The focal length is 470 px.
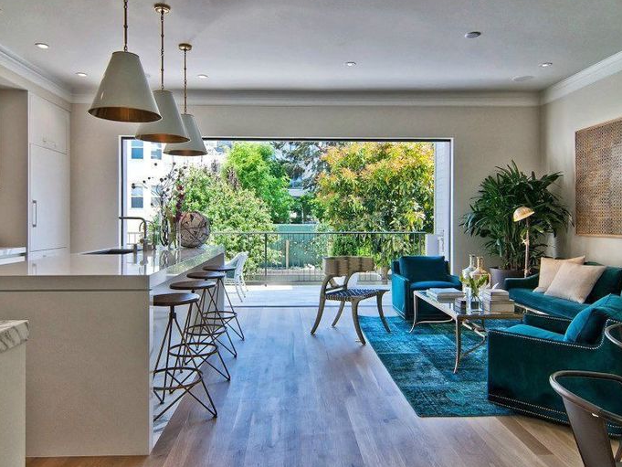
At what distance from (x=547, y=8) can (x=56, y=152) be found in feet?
17.7

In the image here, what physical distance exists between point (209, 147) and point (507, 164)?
664cm

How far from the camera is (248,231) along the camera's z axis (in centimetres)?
903

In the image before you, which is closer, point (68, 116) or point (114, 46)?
point (114, 46)

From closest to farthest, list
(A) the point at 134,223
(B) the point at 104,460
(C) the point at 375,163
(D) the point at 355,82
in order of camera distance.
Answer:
(B) the point at 104,460, (D) the point at 355,82, (A) the point at 134,223, (C) the point at 375,163

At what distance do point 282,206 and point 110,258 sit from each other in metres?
8.42

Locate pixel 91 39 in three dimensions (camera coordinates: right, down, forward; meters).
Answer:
(-2.01, -1.78, 4.35)

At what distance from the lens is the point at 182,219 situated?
178 inches

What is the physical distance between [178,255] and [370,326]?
2.47 m

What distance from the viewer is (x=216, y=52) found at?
4.66m

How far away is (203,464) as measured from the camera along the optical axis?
2265 millimetres

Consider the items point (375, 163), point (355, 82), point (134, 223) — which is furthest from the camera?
point (375, 163)

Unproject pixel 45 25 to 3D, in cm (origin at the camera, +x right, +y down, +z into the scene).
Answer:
(-225, -177, 403)

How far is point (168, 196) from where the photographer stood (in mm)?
4305

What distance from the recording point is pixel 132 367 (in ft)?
7.85

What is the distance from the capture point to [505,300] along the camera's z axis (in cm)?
369

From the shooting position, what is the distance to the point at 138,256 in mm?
3511

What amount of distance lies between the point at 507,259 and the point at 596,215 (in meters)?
1.12

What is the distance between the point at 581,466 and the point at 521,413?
0.59 m

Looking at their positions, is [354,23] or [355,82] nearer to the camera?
[354,23]

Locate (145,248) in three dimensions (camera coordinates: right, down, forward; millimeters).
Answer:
(-1450, 129, 4129)

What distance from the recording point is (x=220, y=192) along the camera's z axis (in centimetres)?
991

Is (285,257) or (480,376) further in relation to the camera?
(285,257)
